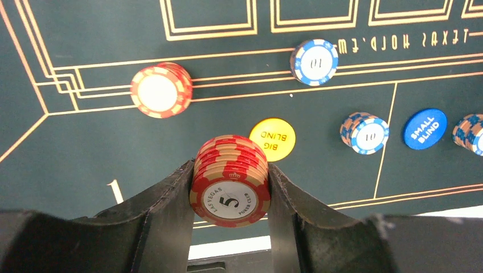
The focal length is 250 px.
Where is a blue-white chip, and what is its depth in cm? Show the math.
Position in the image: (314, 62)
Opposite edges: (290, 62), (338, 62)
Apparent span = 338 - 290 = 48 px
Physical span ≈ 4.2 cm
Distance = focal length * physical span / apparent span = 250 * 4.2 / 48 = 21.9 cm
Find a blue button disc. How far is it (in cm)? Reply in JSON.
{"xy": [425, 129], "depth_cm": 27.4}
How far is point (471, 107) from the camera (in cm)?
27.3
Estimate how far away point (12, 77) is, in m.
0.211
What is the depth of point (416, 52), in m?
0.240
